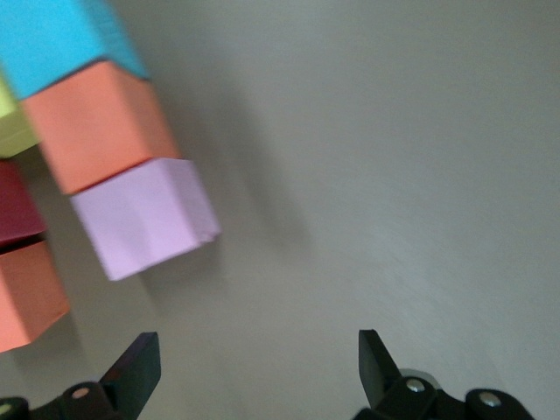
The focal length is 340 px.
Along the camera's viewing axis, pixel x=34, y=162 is 27 centimeters out.
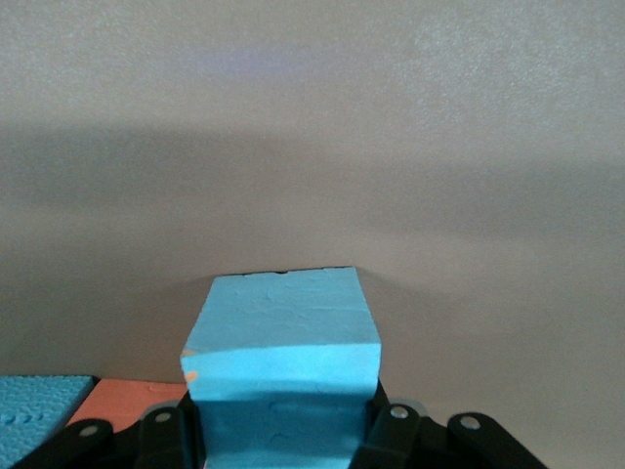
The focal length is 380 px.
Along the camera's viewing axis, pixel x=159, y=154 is 16 centimeters out.
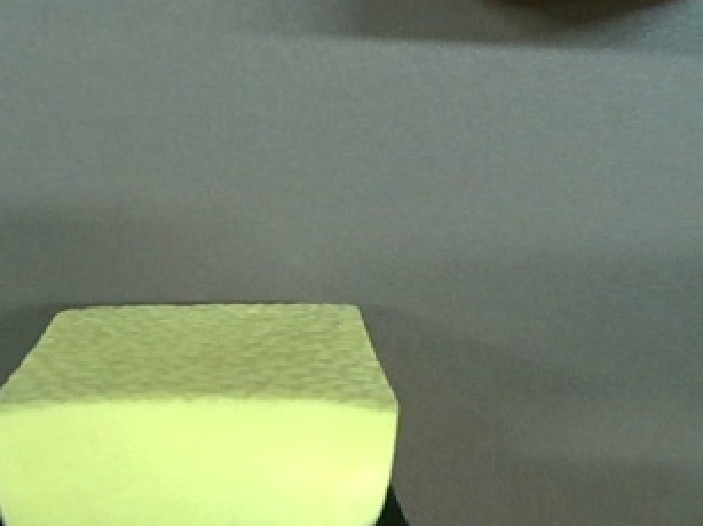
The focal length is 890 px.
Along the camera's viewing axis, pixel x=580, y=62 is 19 centimeters out.
